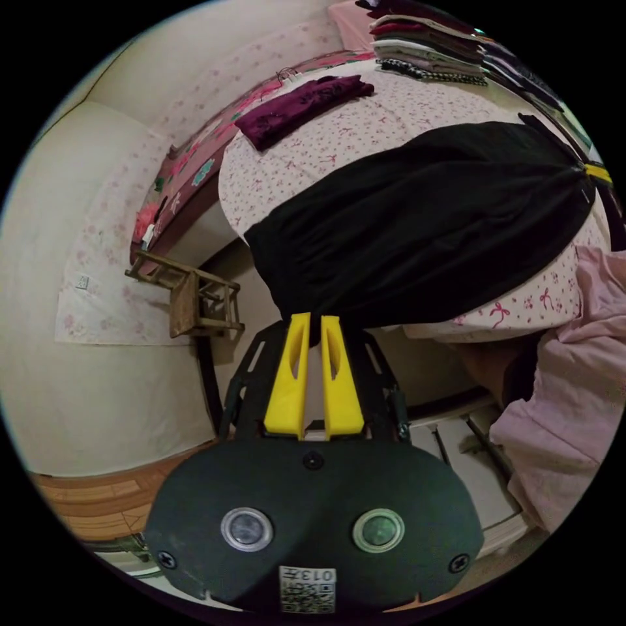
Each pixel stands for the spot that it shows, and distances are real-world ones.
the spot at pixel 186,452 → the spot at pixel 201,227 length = 1.887 m
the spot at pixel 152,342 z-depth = 1.212 m
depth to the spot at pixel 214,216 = 1.084 m
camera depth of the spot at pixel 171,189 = 1.069 m
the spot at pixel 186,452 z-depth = 1.104 m
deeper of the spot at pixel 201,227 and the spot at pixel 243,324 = the spot at pixel 243,324
